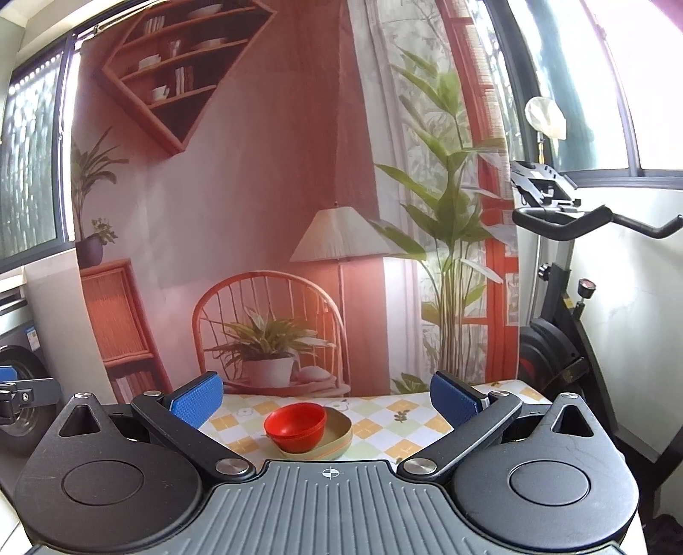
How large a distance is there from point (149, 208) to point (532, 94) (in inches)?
62.86

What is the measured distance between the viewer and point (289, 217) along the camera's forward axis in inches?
29.14

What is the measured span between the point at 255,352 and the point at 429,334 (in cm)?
47.5

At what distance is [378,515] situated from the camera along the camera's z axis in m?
0.044

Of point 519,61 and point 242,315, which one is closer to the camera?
point 242,315

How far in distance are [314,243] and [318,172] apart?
0.563 ft

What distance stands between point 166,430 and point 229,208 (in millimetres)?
733

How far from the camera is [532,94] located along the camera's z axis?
3.313 feet

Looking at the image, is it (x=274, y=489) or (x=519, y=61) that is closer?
(x=274, y=489)

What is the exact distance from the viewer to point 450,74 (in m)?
0.656

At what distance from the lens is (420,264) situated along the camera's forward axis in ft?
2.565

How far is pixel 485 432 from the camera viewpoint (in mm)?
67

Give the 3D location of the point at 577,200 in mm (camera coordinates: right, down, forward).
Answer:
(702, -275, 658)

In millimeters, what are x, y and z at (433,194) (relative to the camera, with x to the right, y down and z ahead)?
(267, -257, 737)

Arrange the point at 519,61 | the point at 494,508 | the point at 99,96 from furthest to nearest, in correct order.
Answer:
the point at 519,61 > the point at 99,96 > the point at 494,508

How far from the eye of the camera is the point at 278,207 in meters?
0.732

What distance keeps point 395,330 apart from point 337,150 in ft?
1.573

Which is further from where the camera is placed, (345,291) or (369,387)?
(369,387)

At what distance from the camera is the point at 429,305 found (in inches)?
31.84

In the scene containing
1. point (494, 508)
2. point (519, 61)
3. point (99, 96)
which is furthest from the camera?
point (519, 61)

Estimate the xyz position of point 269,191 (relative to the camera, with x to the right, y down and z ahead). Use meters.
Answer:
(-0.136, -0.253, 0.722)

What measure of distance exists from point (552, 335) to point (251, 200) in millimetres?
897

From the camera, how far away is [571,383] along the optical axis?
2.148 feet
